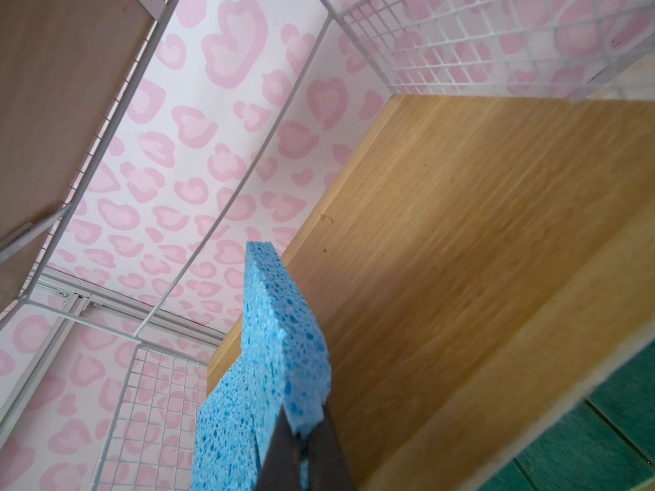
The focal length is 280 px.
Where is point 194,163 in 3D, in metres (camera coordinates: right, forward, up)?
(-0.219, 0.432, 0.126)

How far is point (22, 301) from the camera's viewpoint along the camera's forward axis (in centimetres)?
18.8

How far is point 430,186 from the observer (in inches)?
5.97

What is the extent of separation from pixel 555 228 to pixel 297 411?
102 millimetres

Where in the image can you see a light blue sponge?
(280, 324)

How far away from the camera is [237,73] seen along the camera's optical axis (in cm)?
35.8

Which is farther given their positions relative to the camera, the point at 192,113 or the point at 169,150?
the point at 169,150

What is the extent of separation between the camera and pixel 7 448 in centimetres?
40.4

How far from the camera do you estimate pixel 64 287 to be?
1.776 ft

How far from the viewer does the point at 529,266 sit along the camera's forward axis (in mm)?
103

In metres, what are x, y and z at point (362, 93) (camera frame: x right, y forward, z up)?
(0.047, 0.390, 0.198)

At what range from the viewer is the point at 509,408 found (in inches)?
3.53

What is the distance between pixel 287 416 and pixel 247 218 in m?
0.472

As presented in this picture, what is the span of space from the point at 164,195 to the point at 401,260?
46.7 cm

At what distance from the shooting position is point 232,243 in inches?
21.73

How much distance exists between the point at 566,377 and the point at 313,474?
0.246 feet

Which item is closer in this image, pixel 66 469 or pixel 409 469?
pixel 409 469

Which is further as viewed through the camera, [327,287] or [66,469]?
[66,469]
